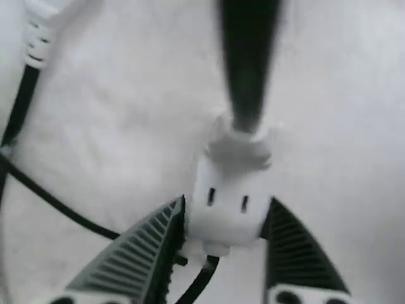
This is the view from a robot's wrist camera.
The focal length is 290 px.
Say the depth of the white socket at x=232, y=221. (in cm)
around 11.0 centimeters
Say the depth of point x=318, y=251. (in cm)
around 9.3 centimeters
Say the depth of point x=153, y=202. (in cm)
around 13.0 centimeters
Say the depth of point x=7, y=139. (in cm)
around 12.0 centimeters
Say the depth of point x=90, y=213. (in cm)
around 13.3 centimeters
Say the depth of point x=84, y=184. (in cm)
around 12.8 centimeters
